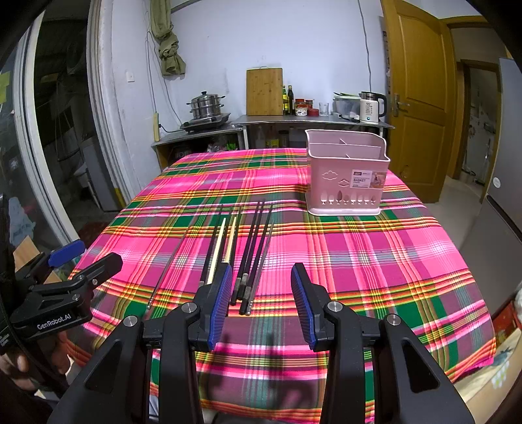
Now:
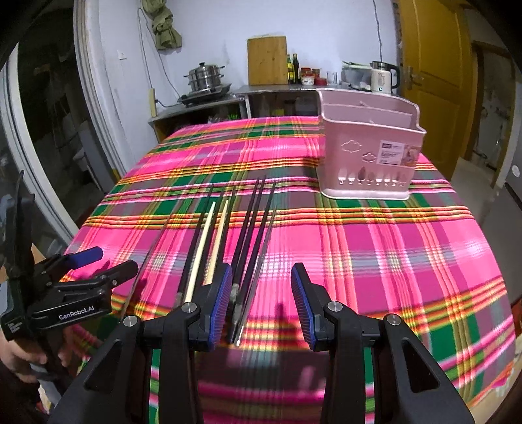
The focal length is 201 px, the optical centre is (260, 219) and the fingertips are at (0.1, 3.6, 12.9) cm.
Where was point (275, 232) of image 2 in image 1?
[273, 239]
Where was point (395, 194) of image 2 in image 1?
[367, 210]
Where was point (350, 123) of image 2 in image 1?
[329, 158]
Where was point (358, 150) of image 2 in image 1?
[335, 178]
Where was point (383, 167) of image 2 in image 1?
[355, 190]
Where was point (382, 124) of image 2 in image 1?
[354, 157]
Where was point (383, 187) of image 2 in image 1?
[357, 205]
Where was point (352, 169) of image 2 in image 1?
[331, 193]
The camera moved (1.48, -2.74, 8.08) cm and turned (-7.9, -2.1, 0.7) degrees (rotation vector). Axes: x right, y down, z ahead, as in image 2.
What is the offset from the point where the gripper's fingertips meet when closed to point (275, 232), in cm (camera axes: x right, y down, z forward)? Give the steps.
In image 1: (273, 239)
Lens distortion: small
Without the rotation = (273, 239) rotated by (7.9, 2.1, -0.7) degrees = (280, 211)
Parallax in y = 211 - 232 = -21 px
Pixels from centre = 211 - 219 = -8 px
Depth = (focal length * move down - pixels from centre * move ahead) / parallax = (201 * (-2.74) - (-8) * 8.08) / (-21) = (-550.74 - (-64.64)) / (-21) = -486.1 / (-21) = 23.1 cm
Right of the camera = (x - centre x) * depth / focal length = (275 - 260) * 23.1 / 201 = 1.7 cm
Down from the camera = (y - centre y) * depth / focal length = (232 - 219) * 23.1 / 201 = 1.5 cm
Offset = (right, down, depth) - fingertips = (1.7, 1.5, 23.1) - (0.1, 3.6, 12.9) = (1.6, -2.1, 10.2) cm
Would closing now pinch that exact spot? no
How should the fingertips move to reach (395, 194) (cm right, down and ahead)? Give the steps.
In image 1: (367, 210)
Lens distortion: too large to triangulate
Estimated depth ≈ 24.7 cm
Right of the camera ≈ 20.0 cm
Down from the camera ≈ -3.7 cm
Offset = (right, down, depth) - fingertips = (20.0, -3.7, 24.7) - (0.1, 3.6, 12.9) = (19.9, -7.3, 11.8) cm
Would closing now pinch that exact spot? no
